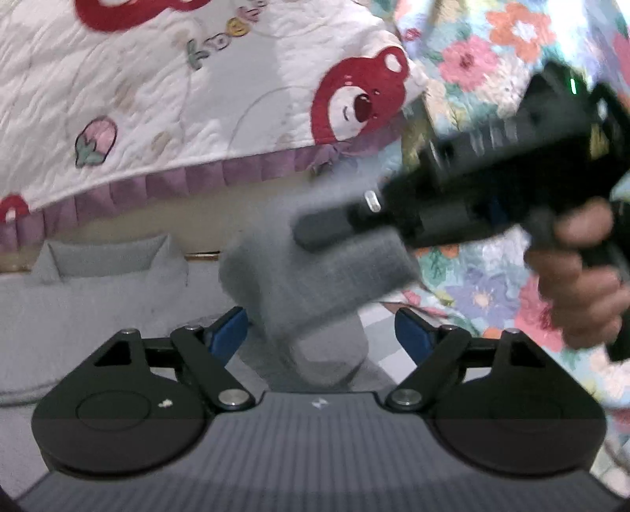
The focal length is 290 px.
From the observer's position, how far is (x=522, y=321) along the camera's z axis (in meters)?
0.430

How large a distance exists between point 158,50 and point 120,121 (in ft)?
0.380

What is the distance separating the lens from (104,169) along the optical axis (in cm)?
33.5

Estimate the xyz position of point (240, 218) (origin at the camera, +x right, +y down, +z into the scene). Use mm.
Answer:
(-134, -51, 510)

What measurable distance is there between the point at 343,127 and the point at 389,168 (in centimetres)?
15.5

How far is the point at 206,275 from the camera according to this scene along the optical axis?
448 mm

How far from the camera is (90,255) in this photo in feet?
1.178

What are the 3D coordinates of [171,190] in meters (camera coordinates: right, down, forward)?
(-0.218, -0.087, 0.403)

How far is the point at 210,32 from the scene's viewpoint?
336 millimetres

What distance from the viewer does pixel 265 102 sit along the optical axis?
1.391ft

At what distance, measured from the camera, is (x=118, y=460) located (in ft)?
0.113

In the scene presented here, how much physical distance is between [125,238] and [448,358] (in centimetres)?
47.4

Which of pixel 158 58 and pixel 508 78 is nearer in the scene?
pixel 158 58

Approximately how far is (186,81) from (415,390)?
455 mm

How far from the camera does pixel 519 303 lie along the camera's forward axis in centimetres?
44.8

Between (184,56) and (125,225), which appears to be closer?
(184,56)

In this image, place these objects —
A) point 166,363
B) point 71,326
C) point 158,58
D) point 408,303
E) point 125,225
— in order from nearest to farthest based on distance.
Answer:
point 166,363 < point 71,326 < point 158,58 < point 125,225 < point 408,303
